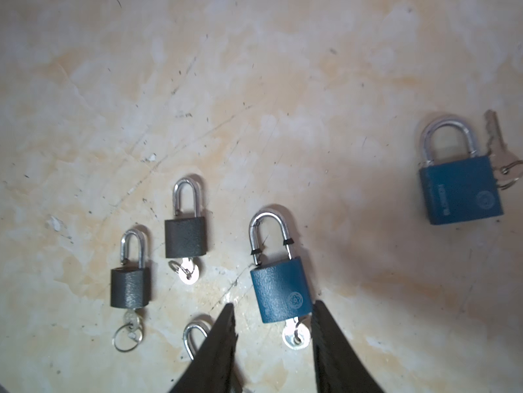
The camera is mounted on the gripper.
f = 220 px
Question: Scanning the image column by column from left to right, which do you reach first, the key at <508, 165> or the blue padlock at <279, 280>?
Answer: the blue padlock

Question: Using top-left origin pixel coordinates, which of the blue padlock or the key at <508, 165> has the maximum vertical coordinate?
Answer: the blue padlock

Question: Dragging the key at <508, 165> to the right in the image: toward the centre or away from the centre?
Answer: away from the centre

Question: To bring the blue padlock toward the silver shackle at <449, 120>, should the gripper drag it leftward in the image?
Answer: no

